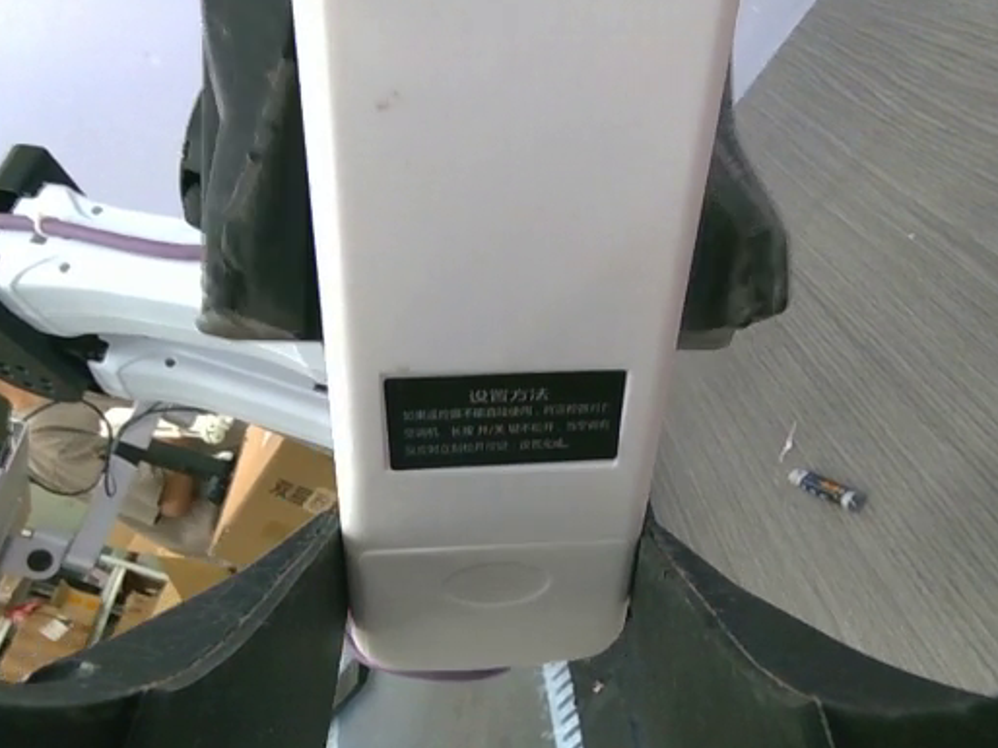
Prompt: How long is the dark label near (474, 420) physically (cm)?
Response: 3.5 cm

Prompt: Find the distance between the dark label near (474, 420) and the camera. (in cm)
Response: 11.3 cm

